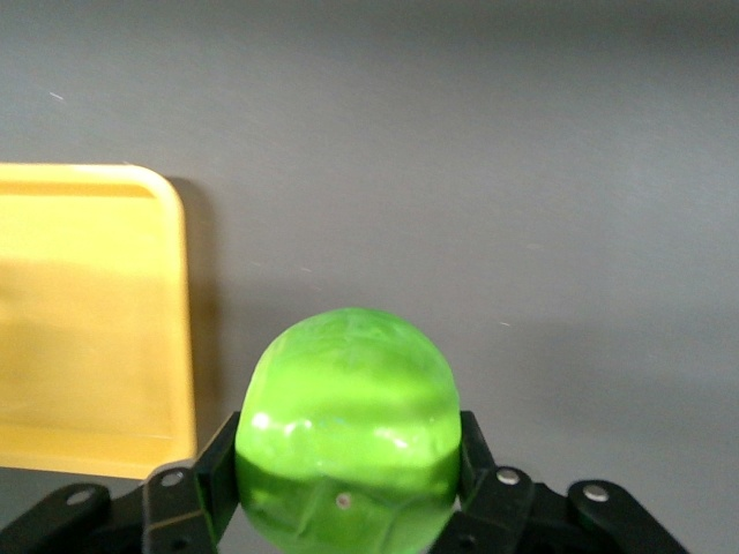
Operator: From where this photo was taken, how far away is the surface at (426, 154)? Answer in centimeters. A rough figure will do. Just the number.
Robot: 34
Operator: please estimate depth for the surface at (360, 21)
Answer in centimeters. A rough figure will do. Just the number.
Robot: 33
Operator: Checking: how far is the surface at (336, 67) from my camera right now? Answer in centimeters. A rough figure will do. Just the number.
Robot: 33
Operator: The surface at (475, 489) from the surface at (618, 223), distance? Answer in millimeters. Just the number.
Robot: 291
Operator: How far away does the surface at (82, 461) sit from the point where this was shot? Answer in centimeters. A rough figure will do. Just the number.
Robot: 39
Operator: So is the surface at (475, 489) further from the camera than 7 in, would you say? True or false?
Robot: false
